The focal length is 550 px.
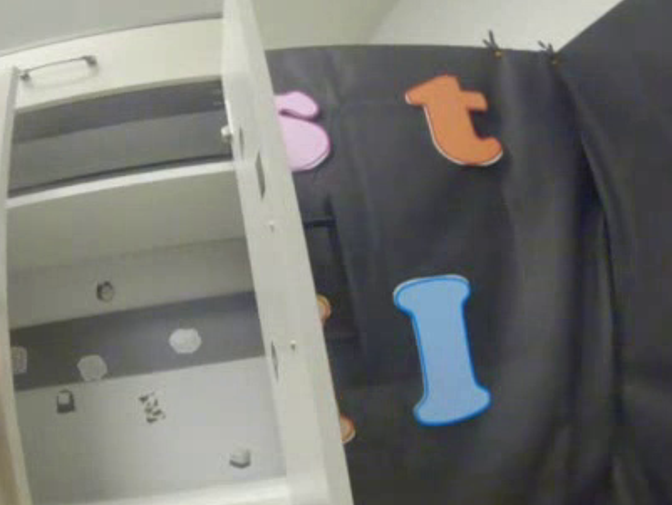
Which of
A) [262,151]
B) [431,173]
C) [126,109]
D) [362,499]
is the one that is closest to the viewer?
[262,151]

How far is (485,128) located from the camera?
1124 mm

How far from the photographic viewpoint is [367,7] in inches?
94.47

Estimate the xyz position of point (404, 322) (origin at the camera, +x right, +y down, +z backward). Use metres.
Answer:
(0.127, 0.143, -0.974)

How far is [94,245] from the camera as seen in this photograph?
2.624 ft

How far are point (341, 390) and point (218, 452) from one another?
0.844ft

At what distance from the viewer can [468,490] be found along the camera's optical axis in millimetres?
896

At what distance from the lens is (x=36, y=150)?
733 millimetres

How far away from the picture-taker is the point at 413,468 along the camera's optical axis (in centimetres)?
90.1

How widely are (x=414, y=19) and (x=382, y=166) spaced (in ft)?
4.74

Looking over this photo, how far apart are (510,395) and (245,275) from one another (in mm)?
546

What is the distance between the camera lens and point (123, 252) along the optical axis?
868 mm

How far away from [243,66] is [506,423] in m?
0.83

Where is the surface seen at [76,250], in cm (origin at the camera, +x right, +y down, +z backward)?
(-41.3, -2.0, -79.8)

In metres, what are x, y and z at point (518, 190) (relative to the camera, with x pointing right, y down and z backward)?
(0.375, -0.159, -1.071)

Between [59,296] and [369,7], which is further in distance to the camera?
[369,7]

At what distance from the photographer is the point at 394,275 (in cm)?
100.2

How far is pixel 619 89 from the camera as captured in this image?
3.301 ft

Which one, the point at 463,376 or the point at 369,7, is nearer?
the point at 463,376

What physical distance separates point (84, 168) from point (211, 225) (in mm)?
254

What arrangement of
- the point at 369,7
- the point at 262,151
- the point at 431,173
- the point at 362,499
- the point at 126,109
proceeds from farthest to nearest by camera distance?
the point at 369,7, the point at 431,173, the point at 362,499, the point at 126,109, the point at 262,151

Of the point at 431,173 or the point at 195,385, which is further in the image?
the point at 431,173

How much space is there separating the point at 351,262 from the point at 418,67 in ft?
1.89
